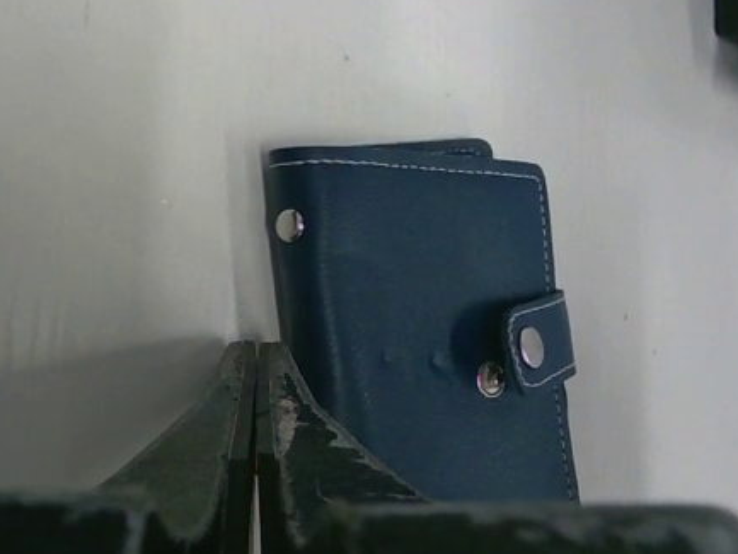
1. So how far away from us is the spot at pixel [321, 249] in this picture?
0.150 metres
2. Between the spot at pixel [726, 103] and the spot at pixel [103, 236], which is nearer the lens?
the spot at pixel [103, 236]
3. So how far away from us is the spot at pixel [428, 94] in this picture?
0.192 metres
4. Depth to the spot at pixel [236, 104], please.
0.153 metres
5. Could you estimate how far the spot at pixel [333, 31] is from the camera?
0.171 metres
